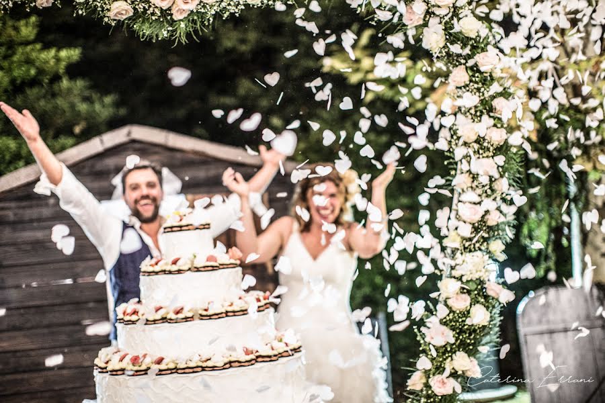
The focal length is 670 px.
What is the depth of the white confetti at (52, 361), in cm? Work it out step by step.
Endpoints: (44, 362), (63, 359)
Actual span ≈ 12.2 cm
Span in the image = √((63 − 44)² + (362 − 359)²) = 19 px
Distance from the camera = focal length × actual span ÷ span in the image = 670 × 12.2 ÷ 19 = 430.2 cm
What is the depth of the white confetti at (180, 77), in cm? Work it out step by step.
Endpoints: (167, 74), (191, 74)
Actual span ≈ 16.1 cm
Span in the image = 191 − 167 = 24 px
Distance from the camera = focal length × actual span ÷ span in the image = 670 × 16.1 ÷ 24 = 449.5 cm
